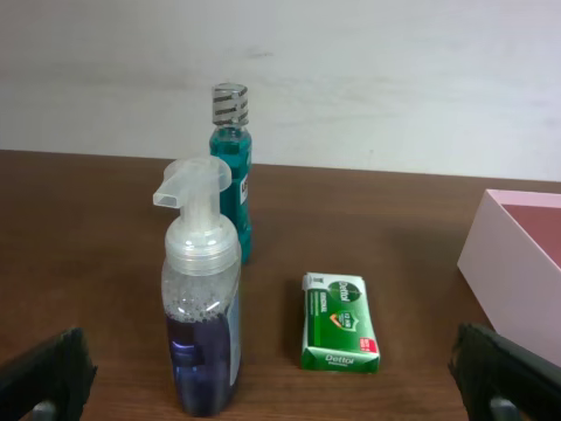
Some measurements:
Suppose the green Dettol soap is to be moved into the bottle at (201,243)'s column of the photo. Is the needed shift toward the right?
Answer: no
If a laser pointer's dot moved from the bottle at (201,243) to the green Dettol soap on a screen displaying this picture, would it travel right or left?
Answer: right
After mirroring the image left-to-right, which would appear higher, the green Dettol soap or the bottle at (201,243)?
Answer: the bottle
